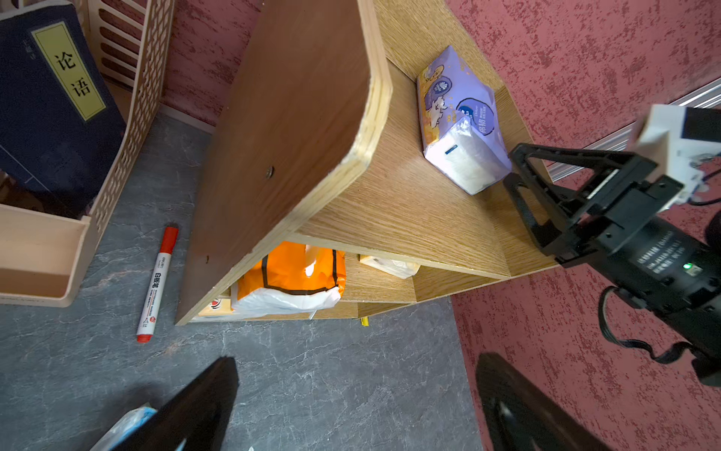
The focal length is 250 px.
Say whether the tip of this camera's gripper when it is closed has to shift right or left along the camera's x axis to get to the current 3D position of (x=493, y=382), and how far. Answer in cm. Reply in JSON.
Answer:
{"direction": "right", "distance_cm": 4.6}

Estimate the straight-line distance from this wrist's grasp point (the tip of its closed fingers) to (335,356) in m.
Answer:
0.427

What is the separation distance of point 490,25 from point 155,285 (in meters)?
0.598

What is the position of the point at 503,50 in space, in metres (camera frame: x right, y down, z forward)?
(0.246, -0.272, 0.425)

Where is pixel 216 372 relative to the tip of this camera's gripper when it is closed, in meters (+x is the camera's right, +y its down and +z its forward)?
(-0.046, -0.005, -0.012)

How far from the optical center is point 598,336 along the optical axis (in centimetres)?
58.1

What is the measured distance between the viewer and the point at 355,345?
1.694 feet

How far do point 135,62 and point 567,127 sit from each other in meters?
0.850

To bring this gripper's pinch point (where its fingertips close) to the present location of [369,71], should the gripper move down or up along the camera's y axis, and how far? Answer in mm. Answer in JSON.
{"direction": "up", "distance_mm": 99}

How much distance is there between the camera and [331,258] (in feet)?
0.835

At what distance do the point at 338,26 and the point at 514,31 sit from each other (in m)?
0.437

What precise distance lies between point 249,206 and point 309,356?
360mm

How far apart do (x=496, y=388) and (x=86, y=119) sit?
0.456 meters

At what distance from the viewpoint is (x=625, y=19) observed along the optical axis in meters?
0.396

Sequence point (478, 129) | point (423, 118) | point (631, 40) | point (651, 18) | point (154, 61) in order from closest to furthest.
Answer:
1. point (478, 129)
2. point (423, 118)
3. point (154, 61)
4. point (651, 18)
5. point (631, 40)

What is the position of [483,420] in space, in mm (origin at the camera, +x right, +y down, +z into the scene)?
(339, 497, 680)

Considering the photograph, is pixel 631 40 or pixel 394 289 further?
pixel 631 40

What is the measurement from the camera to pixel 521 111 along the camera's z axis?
1.771 feet

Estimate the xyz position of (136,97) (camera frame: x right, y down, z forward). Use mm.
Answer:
(-254, -135, 289)

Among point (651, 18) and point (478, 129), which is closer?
point (478, 129)

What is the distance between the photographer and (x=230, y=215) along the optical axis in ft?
0.679

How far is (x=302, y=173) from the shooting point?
114 mm

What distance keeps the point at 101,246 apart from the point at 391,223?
381mm

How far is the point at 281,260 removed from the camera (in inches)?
8.66

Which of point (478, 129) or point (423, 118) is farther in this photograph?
point (423, 118)

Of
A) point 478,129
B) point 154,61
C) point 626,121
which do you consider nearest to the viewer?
point 478,129

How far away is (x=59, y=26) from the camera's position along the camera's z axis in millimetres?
242
